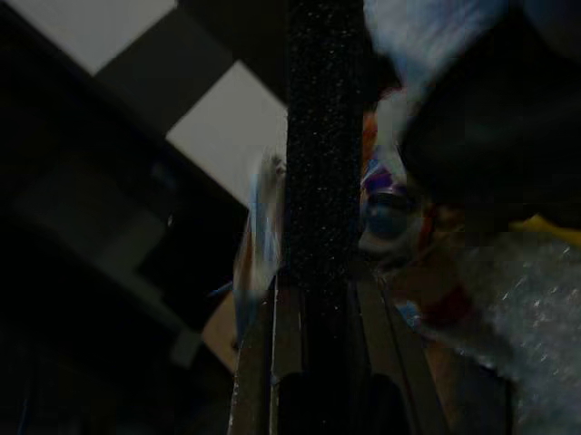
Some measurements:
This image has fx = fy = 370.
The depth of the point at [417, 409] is 0.064 meters.
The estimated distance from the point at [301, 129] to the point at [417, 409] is 0.067 meters.
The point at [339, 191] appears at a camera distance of 0.094 meters.
